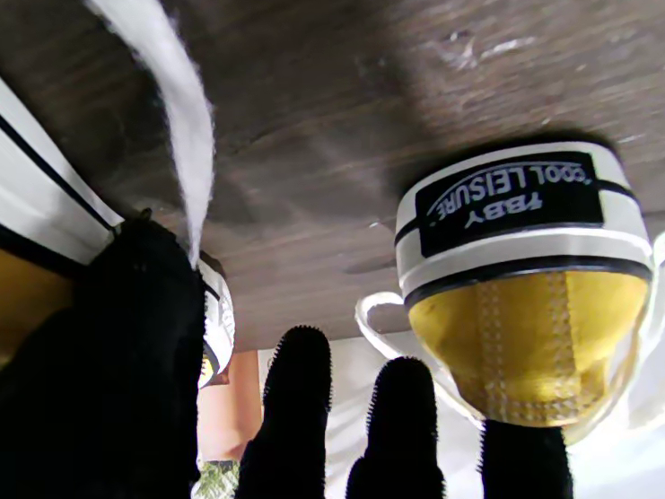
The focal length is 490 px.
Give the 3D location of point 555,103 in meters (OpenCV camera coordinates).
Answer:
(0.043, -0.029, 0.107)

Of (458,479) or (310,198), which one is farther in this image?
(458,479)

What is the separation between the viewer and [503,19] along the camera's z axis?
0.081m

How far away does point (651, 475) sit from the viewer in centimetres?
37.5

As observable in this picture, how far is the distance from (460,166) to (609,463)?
0.355 metres

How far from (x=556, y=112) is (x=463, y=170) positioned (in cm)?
2.3

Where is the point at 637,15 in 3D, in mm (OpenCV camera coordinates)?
(46, -36, 85)

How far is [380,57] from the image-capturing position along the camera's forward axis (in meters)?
0.086

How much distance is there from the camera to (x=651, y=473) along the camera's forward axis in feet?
1.230

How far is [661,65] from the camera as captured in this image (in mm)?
99

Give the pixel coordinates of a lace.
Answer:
(192, 118)

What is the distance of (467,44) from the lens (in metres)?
0.086

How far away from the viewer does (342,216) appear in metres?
0.161

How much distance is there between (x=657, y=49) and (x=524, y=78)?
2.1 cm

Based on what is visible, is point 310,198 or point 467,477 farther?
point 467,477

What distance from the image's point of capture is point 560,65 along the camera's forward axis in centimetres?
9.5
